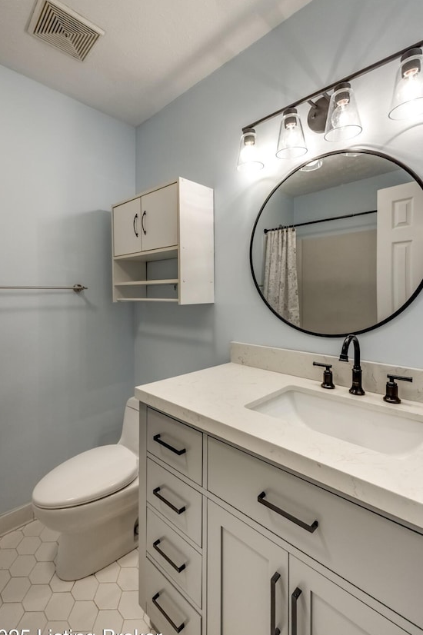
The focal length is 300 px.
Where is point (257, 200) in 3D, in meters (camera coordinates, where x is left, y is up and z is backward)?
(-0.22, 0.56, -1.40)

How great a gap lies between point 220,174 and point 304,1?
0.74 metres

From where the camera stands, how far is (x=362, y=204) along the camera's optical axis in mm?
1091

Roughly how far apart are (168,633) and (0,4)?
8.04ft

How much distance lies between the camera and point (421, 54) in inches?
33.7

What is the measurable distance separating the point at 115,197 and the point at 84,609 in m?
2.13

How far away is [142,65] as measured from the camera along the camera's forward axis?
5.01ft

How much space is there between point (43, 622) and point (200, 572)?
782 millimetres

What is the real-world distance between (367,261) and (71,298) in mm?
1636

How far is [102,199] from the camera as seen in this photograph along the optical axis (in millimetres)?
1982

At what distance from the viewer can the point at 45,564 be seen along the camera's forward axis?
1490 mm

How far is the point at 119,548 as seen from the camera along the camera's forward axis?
4.97 ft

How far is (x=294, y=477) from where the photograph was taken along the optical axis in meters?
0.70

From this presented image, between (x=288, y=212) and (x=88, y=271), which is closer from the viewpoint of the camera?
(x=288, y=212)

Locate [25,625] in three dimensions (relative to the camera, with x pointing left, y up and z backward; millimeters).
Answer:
(694, -1146, -1210)

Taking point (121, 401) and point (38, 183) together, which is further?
point (121, 401)

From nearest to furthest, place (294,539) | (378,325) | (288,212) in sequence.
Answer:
(294,539), (378,325), (288,212)

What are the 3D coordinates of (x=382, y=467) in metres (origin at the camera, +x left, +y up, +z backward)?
(-0.34, -0.29, -0.61)

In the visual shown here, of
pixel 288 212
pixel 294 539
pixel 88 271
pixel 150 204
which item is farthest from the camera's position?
pixel 88 271

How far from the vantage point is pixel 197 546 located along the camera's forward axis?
3.07 ft

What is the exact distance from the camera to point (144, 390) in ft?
3.51

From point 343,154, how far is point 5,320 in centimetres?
178
